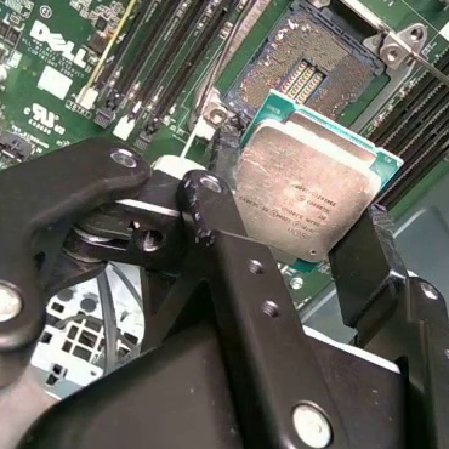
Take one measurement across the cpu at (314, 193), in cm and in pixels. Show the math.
Real size ≈ 4.1 cm
Endpoints: (239, 150), (358, 218)
Size in the image = √((358 − 239)² + (218 − 150)²) = 137 px
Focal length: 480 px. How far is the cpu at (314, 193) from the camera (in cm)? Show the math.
Distance from the camera = focal length × real size ÷ size in the image = 480 × 4.1 ÷ 137 = 14.4 cm
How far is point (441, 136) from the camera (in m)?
0.237
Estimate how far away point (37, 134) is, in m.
0.240
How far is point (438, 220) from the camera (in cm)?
24.0
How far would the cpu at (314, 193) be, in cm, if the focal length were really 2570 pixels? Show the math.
Distance from the camera = focal length × real size ÷ size in the image = 2570 × 4.1 ÷ 137 = 76.9 cm
